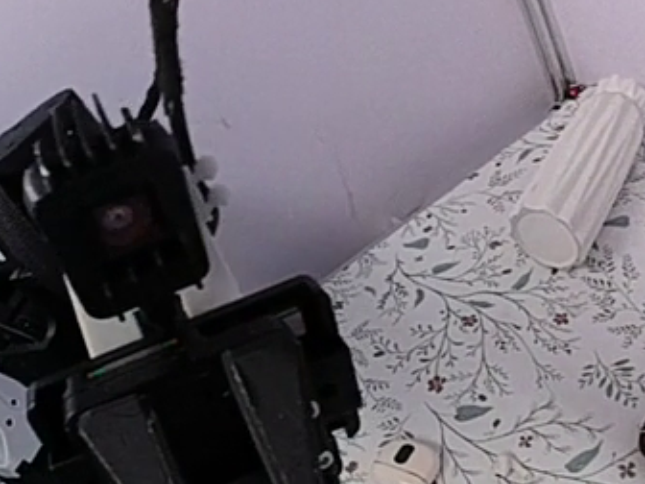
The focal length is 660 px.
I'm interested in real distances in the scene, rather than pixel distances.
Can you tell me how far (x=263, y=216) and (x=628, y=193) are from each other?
0.417 metres

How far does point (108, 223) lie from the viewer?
0.143 m

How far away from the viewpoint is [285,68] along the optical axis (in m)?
0.729

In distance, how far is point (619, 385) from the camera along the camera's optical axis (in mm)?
476

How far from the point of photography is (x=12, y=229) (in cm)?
23.5

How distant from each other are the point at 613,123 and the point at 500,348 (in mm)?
263

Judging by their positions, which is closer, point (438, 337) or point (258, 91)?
point (438, 337)

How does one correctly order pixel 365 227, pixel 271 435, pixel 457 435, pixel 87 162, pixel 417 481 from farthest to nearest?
pixel 365 227, pixel 457 435, pixel 417 481, pixel 271 435, pixel 87 162

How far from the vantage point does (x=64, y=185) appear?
0.429 feet

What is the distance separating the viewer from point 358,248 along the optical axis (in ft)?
2.799

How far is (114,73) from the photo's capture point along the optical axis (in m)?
0.645

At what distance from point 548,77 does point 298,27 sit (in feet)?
1.277

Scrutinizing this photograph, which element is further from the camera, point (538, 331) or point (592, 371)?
point (538, 331)

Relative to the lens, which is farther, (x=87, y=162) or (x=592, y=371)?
(x=592, y=371)

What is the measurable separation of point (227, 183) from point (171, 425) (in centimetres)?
58.2

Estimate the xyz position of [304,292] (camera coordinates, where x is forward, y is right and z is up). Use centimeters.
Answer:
(20.6, -0.6, -1.6)

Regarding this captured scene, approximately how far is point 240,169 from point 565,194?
0.363 m

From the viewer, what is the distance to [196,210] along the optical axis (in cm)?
15.5

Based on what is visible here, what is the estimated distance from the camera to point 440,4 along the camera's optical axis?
783 mm

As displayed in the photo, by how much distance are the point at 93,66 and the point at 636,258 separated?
1.860ft

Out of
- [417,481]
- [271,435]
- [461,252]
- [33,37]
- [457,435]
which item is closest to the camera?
[271,435]

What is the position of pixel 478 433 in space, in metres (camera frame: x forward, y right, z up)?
(0.505, 0.129, -0.151)

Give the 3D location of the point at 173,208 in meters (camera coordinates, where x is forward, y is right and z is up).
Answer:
(0.148, -0.034, 0.008)
